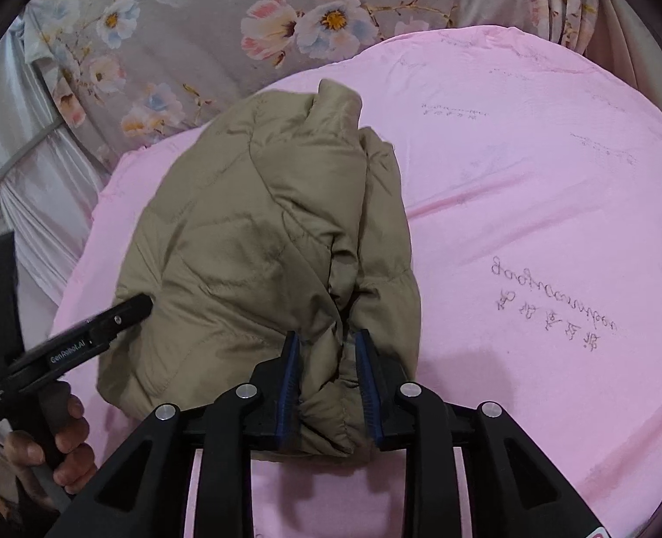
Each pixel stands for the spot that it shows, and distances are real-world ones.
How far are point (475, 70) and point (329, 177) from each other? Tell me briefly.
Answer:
Approximately 48.6 centimetres.
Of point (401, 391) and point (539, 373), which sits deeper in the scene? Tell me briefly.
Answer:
Point (539, 373), by depth.
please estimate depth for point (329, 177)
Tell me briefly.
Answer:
Looks like 13.8 centimetres.
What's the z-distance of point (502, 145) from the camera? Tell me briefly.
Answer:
Maybe 21.7 centimetres.
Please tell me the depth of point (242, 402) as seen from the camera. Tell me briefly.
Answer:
6.9 centimetres or so.
